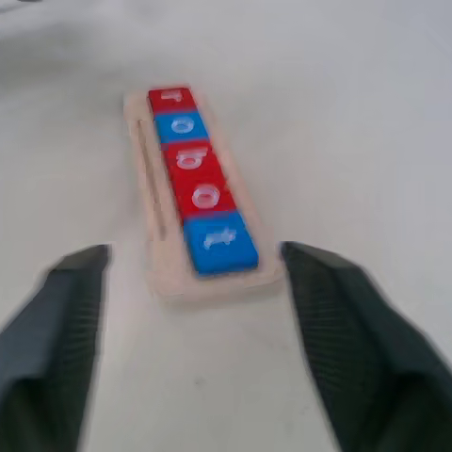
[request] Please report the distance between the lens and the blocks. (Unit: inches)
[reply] 8.0
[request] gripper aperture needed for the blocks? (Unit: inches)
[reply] 1.2
